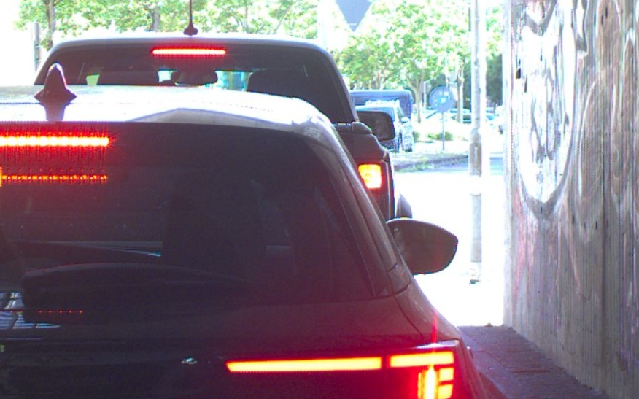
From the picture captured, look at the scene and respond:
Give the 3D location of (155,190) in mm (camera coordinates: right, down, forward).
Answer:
(-310, -16, 4725)

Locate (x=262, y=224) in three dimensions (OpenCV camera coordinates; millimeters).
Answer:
(-108, 47, 4724)

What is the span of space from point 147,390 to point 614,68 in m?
8.20

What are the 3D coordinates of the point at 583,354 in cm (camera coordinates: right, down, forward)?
(140, 82, 1333)

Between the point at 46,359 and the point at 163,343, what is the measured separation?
21 centimetres

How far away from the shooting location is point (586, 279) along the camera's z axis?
13.2m

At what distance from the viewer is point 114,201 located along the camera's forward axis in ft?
15.6

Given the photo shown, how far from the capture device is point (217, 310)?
4398 mm

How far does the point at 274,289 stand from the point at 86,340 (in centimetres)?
42

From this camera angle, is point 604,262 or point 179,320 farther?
point 604,262

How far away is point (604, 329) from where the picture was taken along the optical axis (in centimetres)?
1259

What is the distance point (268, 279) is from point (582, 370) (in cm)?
905

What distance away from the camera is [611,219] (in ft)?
40.5

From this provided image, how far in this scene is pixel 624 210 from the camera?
12.0m

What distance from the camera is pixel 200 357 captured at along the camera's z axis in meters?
4.34

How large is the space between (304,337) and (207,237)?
46 cm

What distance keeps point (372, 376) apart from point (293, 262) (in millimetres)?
322

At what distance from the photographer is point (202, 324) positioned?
14.4 ft

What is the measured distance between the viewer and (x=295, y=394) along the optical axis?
4389 millimetres
